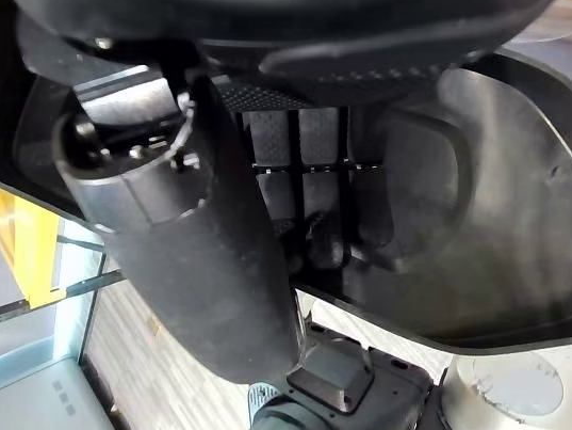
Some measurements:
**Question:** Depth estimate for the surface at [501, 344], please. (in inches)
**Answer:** 5.3 in.

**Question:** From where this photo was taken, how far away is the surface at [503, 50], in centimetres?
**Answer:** 15.6 cm.

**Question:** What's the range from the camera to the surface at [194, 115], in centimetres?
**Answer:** 5.8 cm.

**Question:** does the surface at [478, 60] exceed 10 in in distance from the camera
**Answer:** No.

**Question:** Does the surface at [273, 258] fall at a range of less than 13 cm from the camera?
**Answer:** Yes.

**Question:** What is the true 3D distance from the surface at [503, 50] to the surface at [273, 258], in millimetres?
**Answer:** 160 mm.

